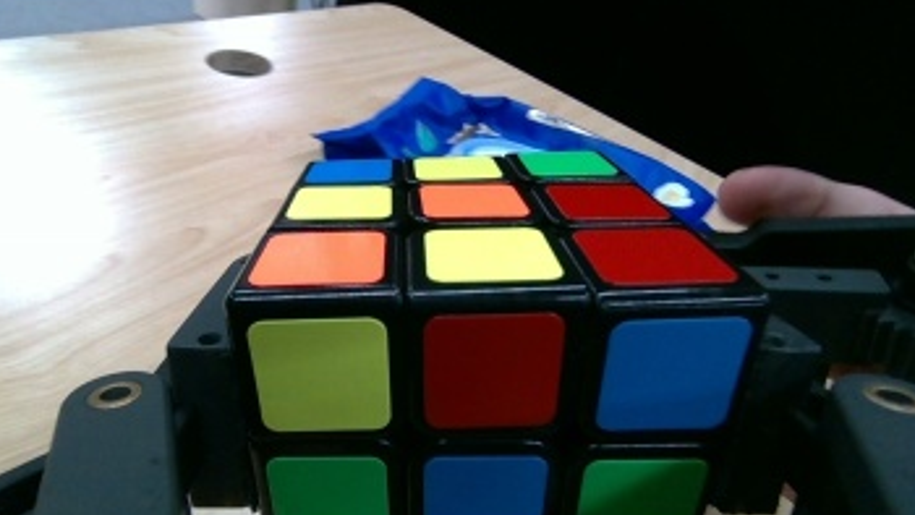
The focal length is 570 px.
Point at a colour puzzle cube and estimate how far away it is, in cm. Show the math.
Position in the image: (498, 328)
Opposite edges: (239, 371), (743, 371)
Apparent size = 743 - 239 = 504 px
Real size: about 5.8 cm
Distance = focal length * real size / apparent size = 570 * 5.8 / 504 = 6.6 cm
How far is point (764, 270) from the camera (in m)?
0.129
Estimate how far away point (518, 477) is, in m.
0.071
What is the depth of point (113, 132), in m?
0.333
